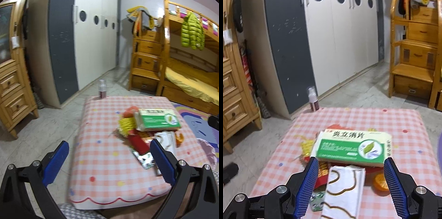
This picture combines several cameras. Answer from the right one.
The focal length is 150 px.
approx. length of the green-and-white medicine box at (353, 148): 6.5 inches
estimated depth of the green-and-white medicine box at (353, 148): 11.7 inches
